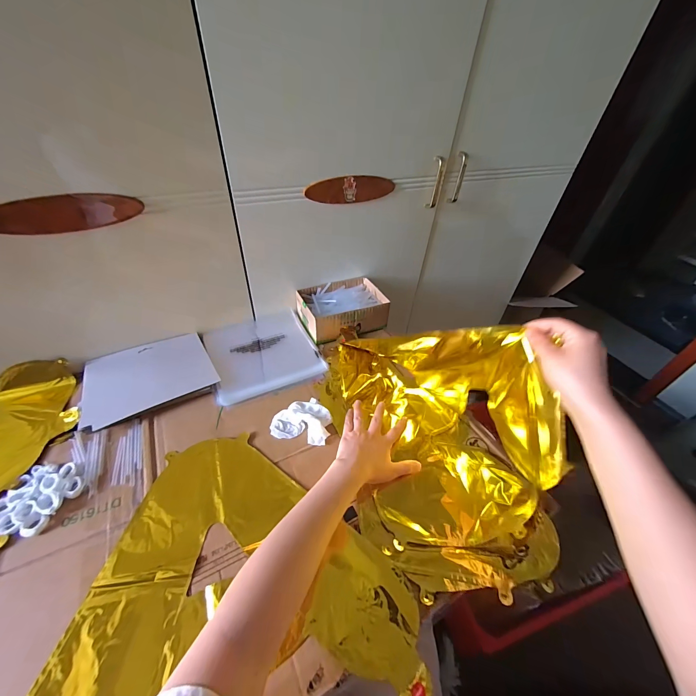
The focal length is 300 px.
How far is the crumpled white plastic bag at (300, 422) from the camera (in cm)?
50.1
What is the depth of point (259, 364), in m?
0.621
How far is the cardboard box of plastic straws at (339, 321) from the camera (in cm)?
70.7
